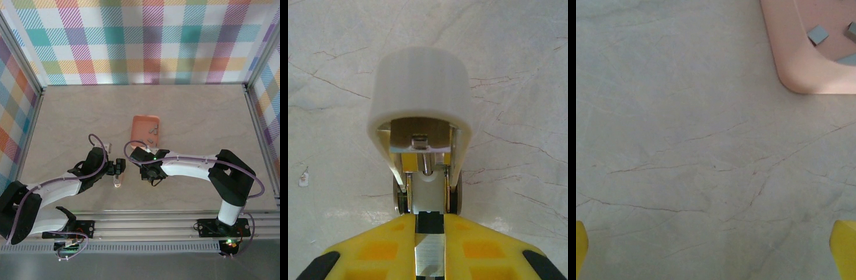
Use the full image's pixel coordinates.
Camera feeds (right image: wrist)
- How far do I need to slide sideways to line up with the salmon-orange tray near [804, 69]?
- Approximately 5.9 centimeters to the right.
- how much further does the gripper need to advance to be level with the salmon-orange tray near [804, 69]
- Close to 8.4 centimeters.
